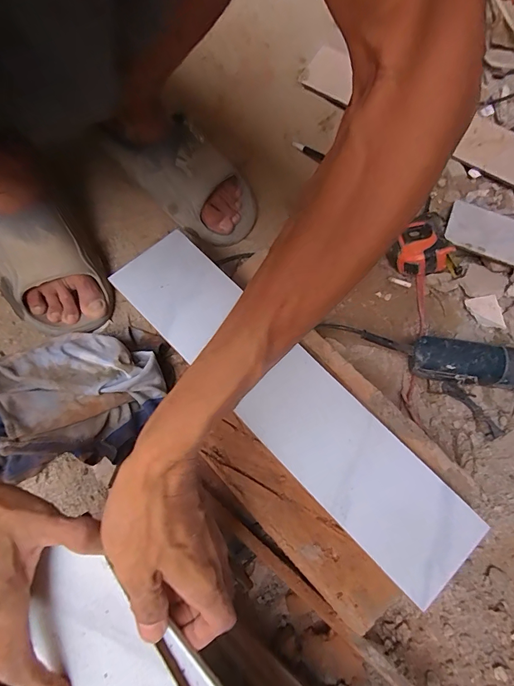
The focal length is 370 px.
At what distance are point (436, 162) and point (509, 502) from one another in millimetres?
438

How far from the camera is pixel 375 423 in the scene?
39.2cm

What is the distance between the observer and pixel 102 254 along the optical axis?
0.557 m

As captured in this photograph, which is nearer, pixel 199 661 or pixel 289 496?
pixel 199 661

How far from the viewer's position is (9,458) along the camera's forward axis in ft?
1.391

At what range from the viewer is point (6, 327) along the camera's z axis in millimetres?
511

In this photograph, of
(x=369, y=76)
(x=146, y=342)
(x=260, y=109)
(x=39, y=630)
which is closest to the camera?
(x=369, y=76)

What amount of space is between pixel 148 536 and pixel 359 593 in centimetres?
23.5

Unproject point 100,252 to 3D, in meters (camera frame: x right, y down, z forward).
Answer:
(-0.223, -0.125, 0.554)

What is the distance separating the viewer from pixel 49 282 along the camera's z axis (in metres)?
0.504

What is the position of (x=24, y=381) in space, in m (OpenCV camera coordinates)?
(-0.251, 0.044, 0.408)

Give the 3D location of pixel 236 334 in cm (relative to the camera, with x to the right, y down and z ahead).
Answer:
(-1.2, -0.4, 22.7)

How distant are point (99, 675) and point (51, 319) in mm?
400

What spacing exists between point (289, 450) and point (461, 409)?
0.280 meters

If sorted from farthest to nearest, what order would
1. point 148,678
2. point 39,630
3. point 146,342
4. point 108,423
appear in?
point 146,342
point 108,423
point 39,630
point 148,678

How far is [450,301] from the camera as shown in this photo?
1.832ft

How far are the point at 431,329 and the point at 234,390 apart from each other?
421 millimetres

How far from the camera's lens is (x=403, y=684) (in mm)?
324

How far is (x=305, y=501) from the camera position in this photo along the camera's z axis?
36.8 cm

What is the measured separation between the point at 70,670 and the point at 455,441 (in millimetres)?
476

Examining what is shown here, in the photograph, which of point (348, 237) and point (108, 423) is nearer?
point (348, 237)

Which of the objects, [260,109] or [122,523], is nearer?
[122,523]

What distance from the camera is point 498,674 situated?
0.357 metres
